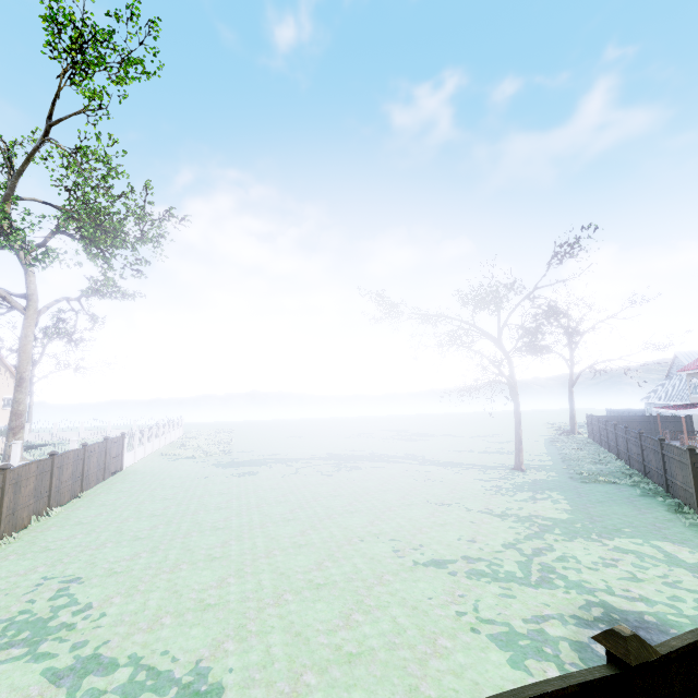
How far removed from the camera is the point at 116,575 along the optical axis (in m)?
9.34

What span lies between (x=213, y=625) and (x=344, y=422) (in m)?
65.6

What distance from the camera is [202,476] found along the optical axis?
2172 cm

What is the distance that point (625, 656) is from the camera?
272 cm

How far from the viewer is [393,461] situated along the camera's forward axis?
82.9 feet

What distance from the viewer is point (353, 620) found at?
7234 mm

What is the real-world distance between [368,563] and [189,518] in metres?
8.00

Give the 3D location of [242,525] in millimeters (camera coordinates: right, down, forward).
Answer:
(-3942, 6529, 12938)

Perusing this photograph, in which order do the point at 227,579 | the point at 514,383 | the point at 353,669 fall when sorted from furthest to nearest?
the point at 514,383, the point at 227,579, the point at 353,669

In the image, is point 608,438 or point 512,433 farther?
point 512,433

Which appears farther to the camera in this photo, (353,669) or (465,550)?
(465,550)

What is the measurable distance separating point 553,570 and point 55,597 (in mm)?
12359

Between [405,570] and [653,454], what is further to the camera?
[653,454]

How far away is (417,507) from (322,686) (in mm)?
9602

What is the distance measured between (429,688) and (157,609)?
19.7ft

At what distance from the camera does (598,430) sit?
101ft

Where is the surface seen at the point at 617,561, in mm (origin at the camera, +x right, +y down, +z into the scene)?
(7330, 5784, 9516)

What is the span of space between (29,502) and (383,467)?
697 inches

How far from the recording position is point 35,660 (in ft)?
20.6

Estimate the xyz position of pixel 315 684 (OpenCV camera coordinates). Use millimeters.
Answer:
(-535, 5398, 5617)

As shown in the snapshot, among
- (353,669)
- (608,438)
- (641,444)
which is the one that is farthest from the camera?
(608,438)

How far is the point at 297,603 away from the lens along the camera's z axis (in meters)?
7.86

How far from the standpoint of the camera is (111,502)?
1633 centimetres
